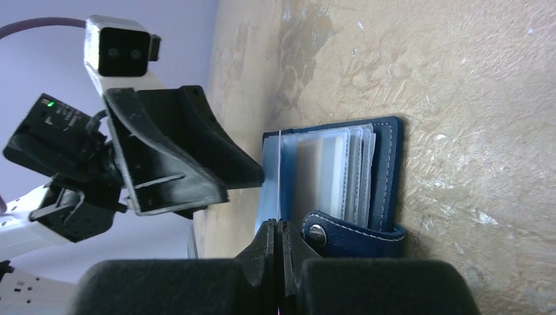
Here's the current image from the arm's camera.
the surface at (492, 45) further than 60 millimetres from cam
Answer yes or no. -> yes
the surface at (326, 108) further than 200 millimetres from cam
Answer yes or no. -> no
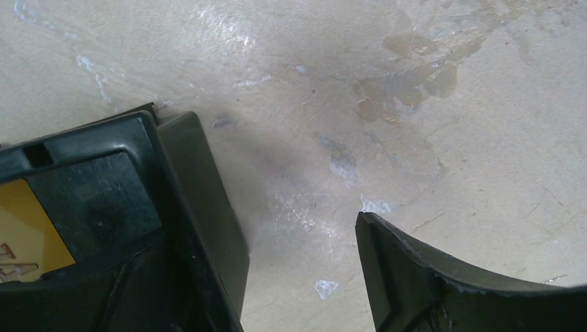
the surface at (170, 250) further than 200 millimetres from cam
Answer yes or no. -> no
the surface at (455, 115) further than 100 millimetres from cam
Answer yes or no. -> yes
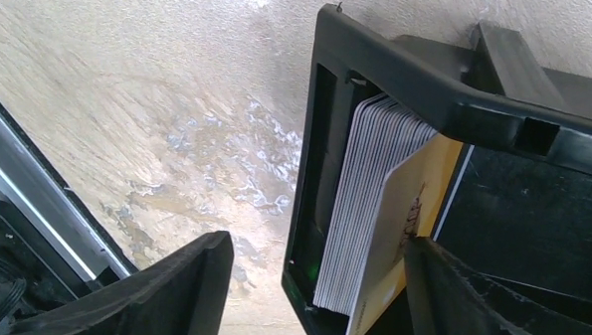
the surface at (216, 286) further than 60 millimetres from cam
Answer yes or no. -> yes
the surface at (133, 111) further than 500 millimetres from cam
Answer yes or no. -> no
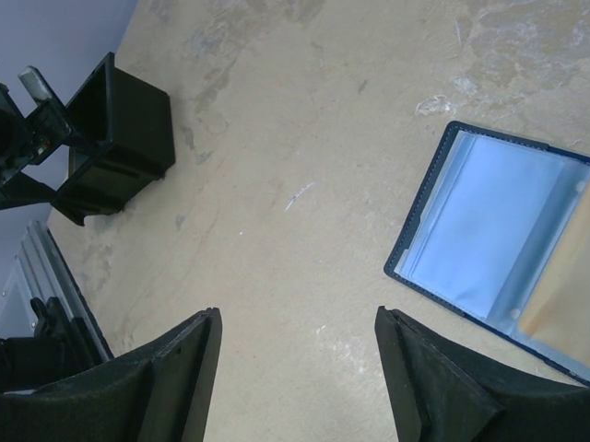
the surface at (352, 84) further than 200 millimetres from cam
Answer yes or no. -> yes
the surface at (410, 170) further than 200 millimetres from cam
Answer yes or no. -> yes
